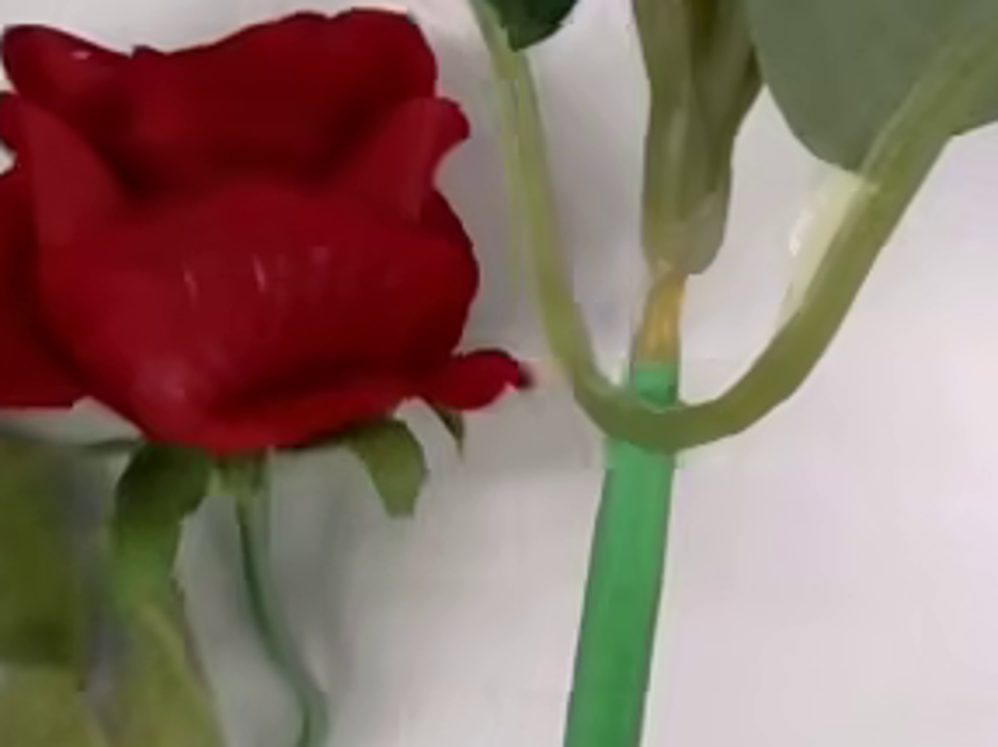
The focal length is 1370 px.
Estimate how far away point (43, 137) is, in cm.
17.8
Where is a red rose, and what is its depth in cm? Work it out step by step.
Pixel: (276, 234)
Opposite edges: (202, 47), (223, 453)
Span in the image = √((223 - 202)² + (453 - 47)²) = 407 px
Actual span ≈ 5.7 cm
Distance from the camera = focal length · actual span / span in the image = 1370 · 5.7 / 407 = 19.2 cm
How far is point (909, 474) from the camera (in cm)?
22.6
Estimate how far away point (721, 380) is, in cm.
22.9
